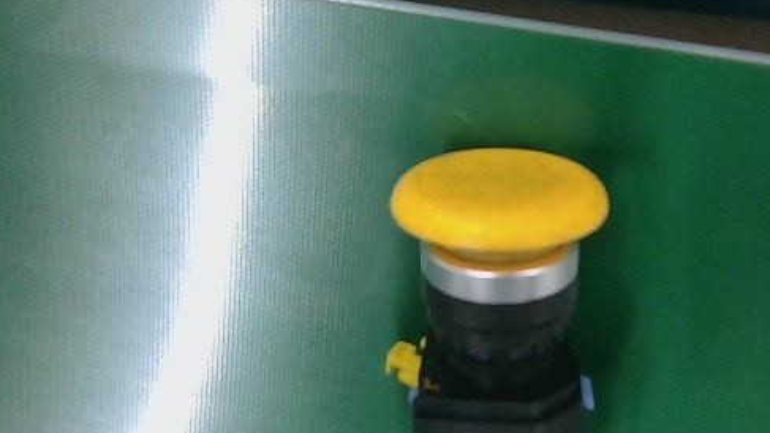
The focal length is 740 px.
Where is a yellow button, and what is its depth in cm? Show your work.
Pixel: (495, 204)
Edge pixels: (391, 204), (607, 204)
Size in the image = 607 - 391 = 216 px
Real size ≈ 4.2 cm
Depth = focal length · real size / size in the image = 740 · 4.2 / 216 = 14.4 cm
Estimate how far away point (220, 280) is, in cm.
16.4
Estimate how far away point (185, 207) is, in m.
0.159
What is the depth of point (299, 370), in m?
0.169
